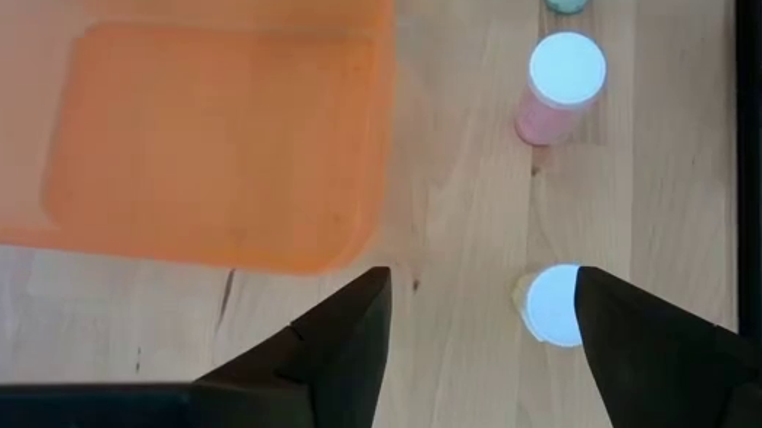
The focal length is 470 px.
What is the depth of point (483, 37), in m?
0.233
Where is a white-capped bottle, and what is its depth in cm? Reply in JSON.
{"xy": [553, 303], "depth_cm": 15.3}
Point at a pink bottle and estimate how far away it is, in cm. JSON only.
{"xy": [564, 83], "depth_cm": 16.4}
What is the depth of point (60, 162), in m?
0.232
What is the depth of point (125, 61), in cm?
23.9
